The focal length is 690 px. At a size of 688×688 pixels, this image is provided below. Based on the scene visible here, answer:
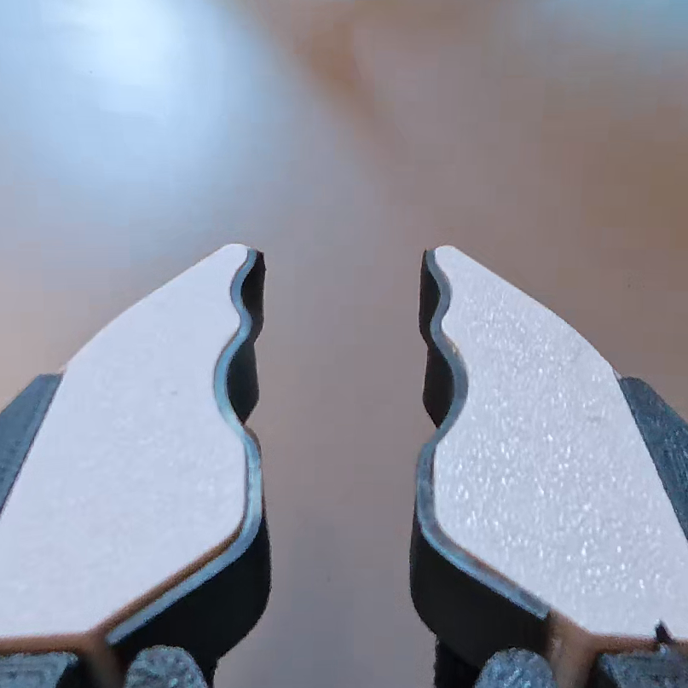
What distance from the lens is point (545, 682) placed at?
0.199 ft

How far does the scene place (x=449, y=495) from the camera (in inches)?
3.05

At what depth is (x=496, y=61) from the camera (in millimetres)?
319

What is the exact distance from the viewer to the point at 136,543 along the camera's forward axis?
72mm

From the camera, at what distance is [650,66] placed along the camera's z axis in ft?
1.119

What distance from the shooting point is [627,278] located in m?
0.277

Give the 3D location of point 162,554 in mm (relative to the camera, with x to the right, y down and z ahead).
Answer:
(-18, 21, 71)

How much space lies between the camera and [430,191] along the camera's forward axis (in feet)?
0.904

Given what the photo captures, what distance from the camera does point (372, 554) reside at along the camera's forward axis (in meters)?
0.209

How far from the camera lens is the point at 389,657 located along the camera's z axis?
0.198 metres
